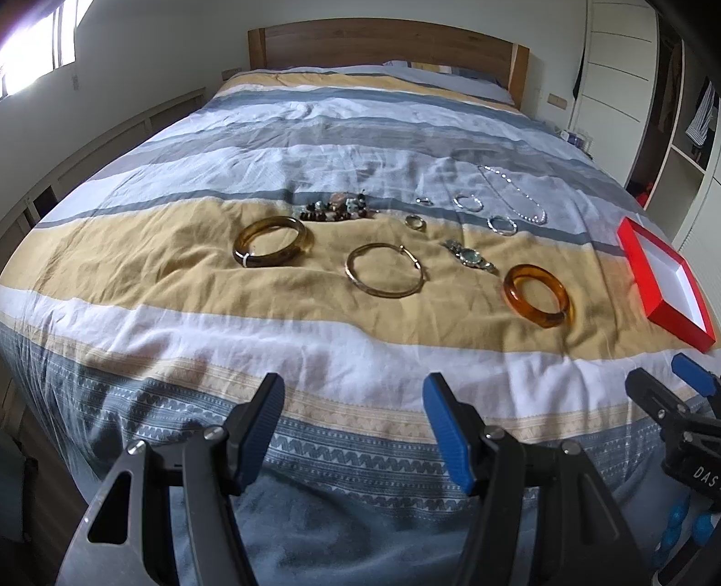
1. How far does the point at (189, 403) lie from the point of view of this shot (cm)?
Approximately 15.2cm
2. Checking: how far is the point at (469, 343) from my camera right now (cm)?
Approximately 19.4cm
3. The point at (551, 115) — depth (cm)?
Approximately 141.2cm
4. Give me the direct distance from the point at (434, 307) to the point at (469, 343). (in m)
Approximately 0.040m
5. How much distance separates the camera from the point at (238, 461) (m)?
Approximately 0.061m
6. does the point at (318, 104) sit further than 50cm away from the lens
Yes
